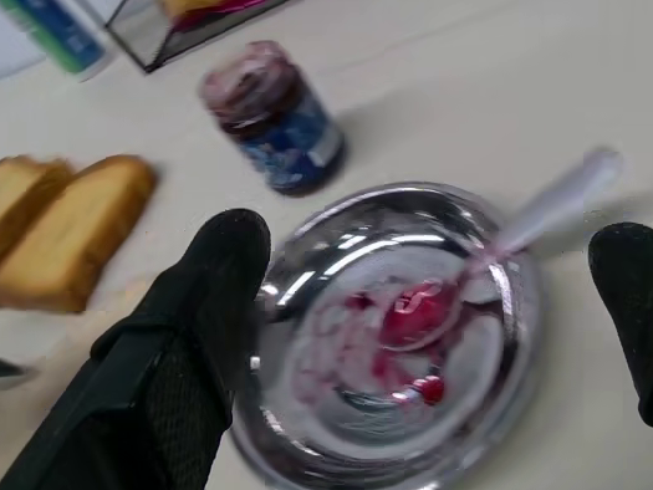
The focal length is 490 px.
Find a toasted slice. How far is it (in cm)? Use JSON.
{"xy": [51, 272], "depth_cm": 33.4}
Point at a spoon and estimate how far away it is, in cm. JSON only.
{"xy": [424, 311], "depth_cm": 21.1}
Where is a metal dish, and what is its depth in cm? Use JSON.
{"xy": [330, 442], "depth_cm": 18.8}
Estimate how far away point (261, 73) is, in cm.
26.0
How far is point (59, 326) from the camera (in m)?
0.324
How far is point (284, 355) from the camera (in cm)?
22.5
